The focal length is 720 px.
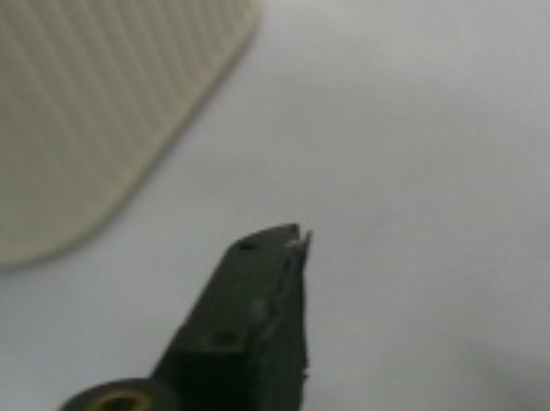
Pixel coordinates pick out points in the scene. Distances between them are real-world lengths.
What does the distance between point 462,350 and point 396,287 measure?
0.69 inches

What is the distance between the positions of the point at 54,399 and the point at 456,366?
72mm

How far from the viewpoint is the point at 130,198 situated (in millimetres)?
156

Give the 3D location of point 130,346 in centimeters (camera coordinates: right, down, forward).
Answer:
(-2.6, 2.6, 13.7)

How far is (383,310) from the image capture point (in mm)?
132

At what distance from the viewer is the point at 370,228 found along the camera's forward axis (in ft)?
0.467

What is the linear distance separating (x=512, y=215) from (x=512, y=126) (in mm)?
23

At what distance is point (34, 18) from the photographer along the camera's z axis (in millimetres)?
118

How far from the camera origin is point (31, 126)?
12.7 centimetres

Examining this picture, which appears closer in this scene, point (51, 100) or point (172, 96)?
point (51, 100)

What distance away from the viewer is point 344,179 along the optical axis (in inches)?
5.90

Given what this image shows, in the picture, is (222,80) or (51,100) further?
(222,80)

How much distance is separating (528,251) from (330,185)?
1.68 inches

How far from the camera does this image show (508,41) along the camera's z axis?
164mm

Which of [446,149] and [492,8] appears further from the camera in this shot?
[492,8]

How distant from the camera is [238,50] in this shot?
17.1cm

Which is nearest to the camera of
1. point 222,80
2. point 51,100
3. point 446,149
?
point 51,100

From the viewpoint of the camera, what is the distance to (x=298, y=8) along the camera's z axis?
7.09 inches

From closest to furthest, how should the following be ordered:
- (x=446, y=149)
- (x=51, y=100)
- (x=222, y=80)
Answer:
(x=51, y=100), (x=446, y=149), (x=222, y=80)

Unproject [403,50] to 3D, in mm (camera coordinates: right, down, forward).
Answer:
(31, -36, 167)

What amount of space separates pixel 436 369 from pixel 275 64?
0.272 feet

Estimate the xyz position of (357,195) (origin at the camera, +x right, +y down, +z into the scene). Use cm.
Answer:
(1.7, -0.2, 14.7)

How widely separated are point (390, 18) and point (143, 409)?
0.130 meters
